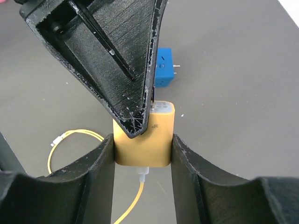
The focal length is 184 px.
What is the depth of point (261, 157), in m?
0.393
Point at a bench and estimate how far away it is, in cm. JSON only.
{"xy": [243, 93], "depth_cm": 41.2}
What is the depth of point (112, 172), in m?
0.118
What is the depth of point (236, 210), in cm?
4.5
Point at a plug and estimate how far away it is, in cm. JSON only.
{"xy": [150, 148], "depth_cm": 12.6}
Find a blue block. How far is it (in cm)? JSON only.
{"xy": [163, 67], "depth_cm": 32.7}
